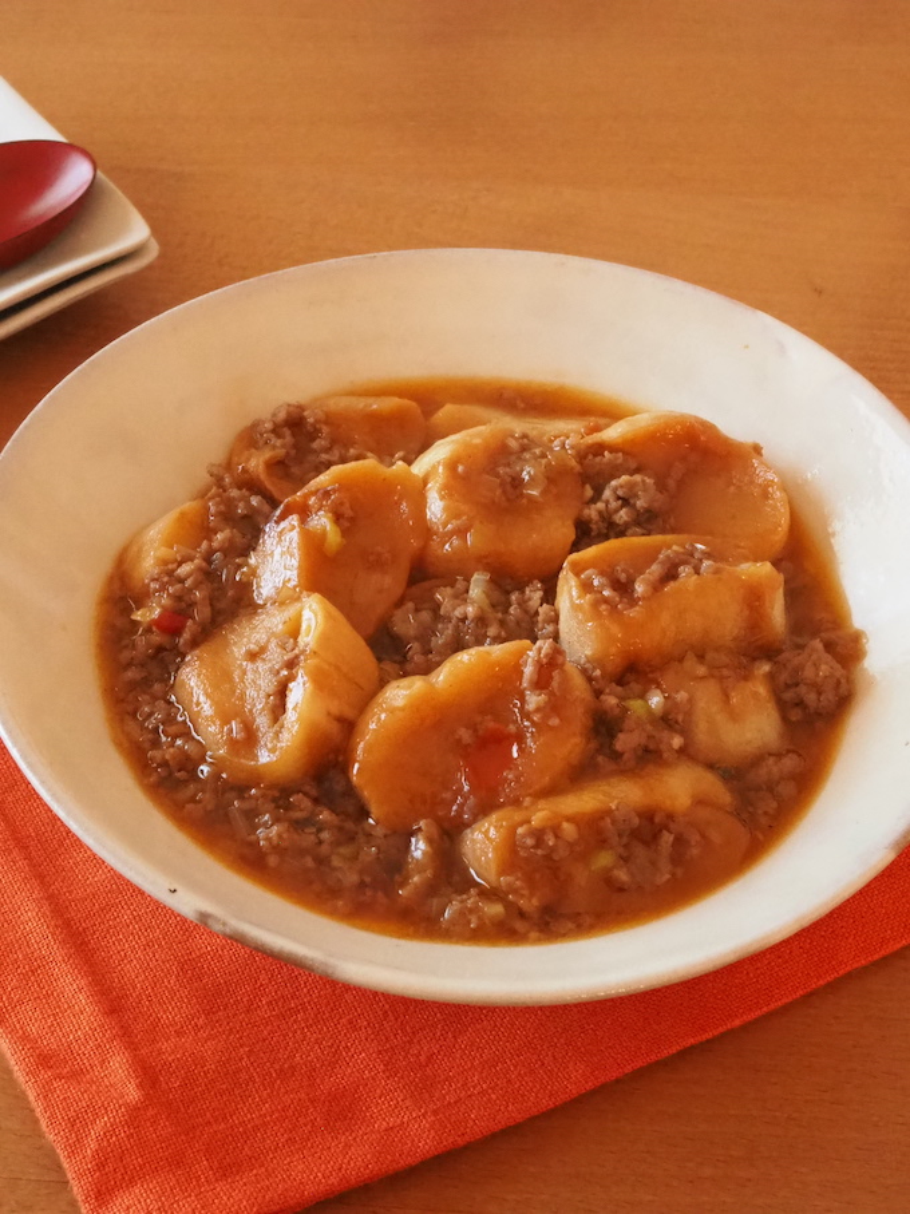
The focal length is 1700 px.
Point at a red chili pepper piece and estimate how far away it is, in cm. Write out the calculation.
Position in the image: (490, 758)
Opposite edges: (475, 794), (501, 724)
Apparent size = √((501 − 475)² + (794 − 724)²) = 75 px
True size ≈ 1.5 cm
Depth = focal length × true size / apparent size = 1700 × 1.5 / 75 = 34.0 cm
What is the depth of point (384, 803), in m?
0.345
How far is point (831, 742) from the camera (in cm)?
36.2
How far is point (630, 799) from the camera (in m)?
0.340
